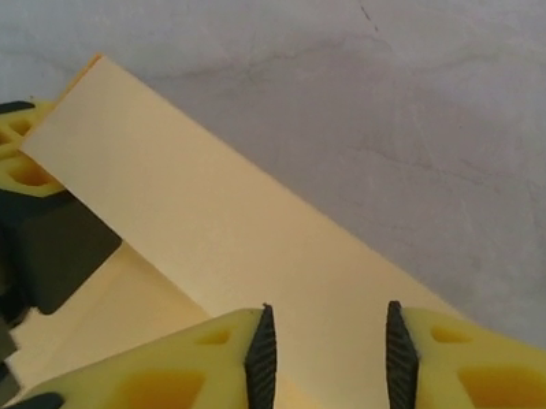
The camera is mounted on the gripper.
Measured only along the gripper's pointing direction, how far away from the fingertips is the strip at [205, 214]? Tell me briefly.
6.3 cm more.
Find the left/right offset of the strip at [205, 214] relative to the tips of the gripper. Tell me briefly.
It comes to 3.6 cm left.
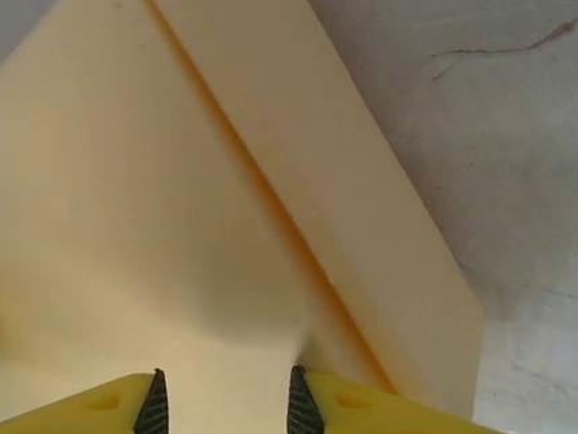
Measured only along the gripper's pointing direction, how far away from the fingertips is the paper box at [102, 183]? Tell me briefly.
3.0 cm more.
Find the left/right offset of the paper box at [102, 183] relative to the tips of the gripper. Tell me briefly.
It comes to 2.5 cm left.
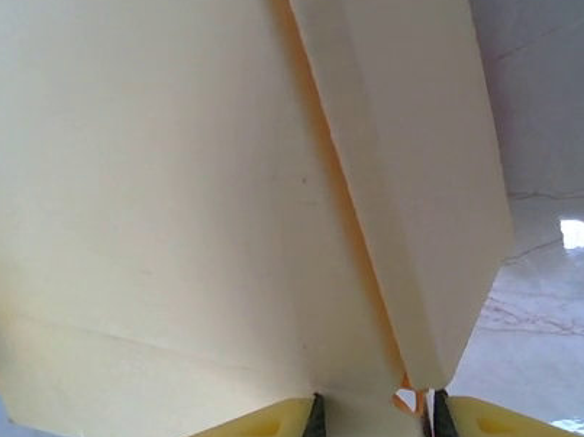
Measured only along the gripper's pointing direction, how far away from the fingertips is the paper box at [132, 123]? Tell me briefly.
1.5 cm more.
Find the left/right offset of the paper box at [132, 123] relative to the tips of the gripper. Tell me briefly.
It comes to 3.7 cm left.
